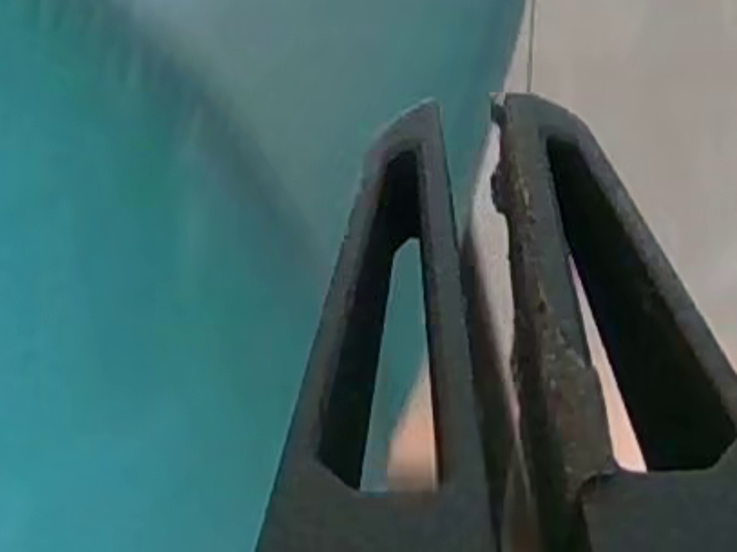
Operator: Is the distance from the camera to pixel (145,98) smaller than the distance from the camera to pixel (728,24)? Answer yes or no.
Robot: yes
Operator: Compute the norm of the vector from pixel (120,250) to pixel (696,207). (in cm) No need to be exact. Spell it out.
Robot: one hundred five centimetres
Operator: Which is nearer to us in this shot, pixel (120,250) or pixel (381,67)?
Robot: pixel (120,250)
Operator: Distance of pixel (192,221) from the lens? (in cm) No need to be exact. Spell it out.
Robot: eighteen centimetres
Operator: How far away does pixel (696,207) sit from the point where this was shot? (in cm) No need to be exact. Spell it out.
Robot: one hundred sixteen centimetres
